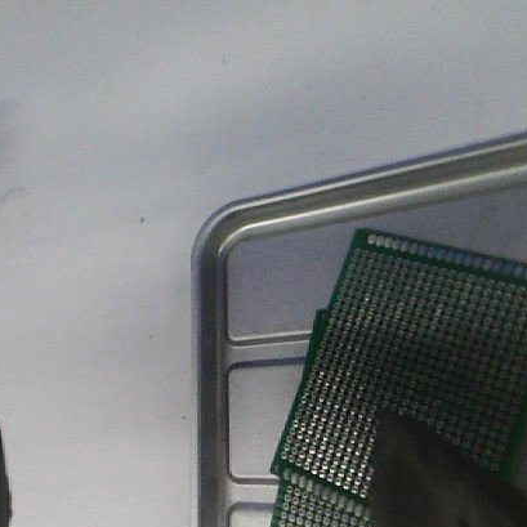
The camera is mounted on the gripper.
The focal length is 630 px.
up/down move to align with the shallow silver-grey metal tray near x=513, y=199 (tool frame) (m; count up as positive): 0.032
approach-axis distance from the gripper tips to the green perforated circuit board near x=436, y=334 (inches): 2.8
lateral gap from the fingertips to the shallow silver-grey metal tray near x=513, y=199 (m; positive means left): -0.092
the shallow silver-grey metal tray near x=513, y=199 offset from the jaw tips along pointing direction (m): 0.082
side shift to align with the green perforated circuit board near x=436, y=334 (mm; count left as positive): -71
